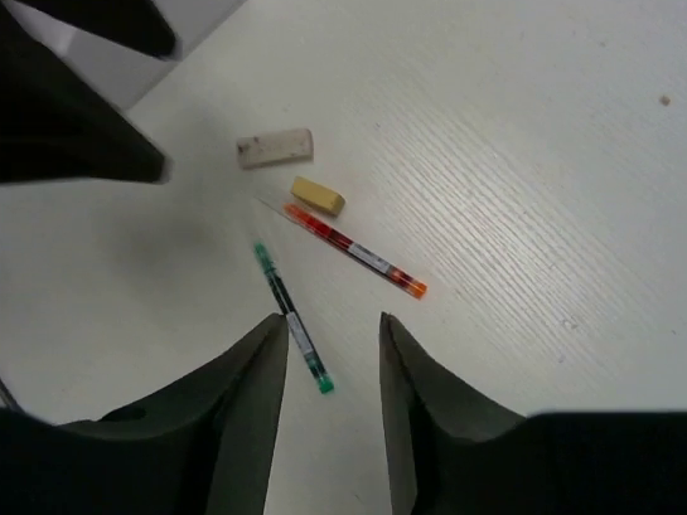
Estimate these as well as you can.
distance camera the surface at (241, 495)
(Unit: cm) 8.6 centimetres
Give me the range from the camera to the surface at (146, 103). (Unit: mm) 394 millimetres
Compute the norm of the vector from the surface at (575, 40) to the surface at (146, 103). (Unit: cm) 32.0 centimetres
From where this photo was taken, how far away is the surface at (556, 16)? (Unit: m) 0.339 metres
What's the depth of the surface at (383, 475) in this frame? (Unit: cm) 31.8 centimetres
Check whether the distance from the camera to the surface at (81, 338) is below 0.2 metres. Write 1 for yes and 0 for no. 0
